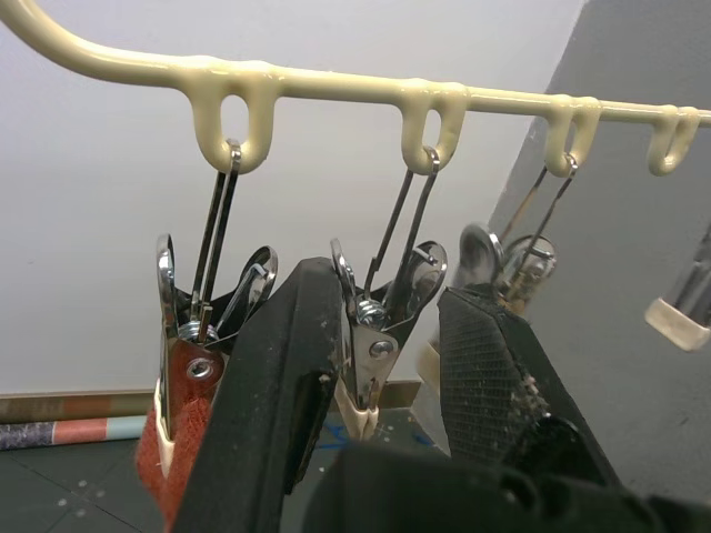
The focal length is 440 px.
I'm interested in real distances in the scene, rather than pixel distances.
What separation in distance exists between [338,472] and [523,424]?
28mm

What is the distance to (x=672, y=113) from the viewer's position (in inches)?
6.31

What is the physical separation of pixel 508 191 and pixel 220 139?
87.1cm

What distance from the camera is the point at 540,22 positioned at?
727mm

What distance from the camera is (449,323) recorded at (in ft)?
0.31

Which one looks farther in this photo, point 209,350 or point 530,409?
point 209,350

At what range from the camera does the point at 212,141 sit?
102 millimetres

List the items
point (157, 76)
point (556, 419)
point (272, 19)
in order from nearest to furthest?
point (556, 419) < point (157, 76) < point (272, 19)

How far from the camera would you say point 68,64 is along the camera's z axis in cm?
9.2

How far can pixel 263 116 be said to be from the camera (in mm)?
109

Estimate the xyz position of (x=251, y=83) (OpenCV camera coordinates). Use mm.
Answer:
(-25, -45, 106)

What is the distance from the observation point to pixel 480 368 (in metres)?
0.08

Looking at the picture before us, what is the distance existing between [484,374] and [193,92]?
0.09 m

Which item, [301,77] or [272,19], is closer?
[301,77]

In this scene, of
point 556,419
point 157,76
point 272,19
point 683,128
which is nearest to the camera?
point 556,419

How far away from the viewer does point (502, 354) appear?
7.3 cm

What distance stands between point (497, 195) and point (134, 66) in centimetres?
85.7

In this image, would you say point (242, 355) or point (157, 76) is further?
point (157, 76)

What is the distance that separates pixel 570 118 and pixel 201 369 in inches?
5.37

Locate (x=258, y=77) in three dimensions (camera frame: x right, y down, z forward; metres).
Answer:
(-0.023, -0.046, 0.106)

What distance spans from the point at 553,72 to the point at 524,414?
2.897 feet

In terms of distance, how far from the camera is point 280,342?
6.9 cm

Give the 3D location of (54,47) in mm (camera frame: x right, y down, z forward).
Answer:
(-62, -46, 89)
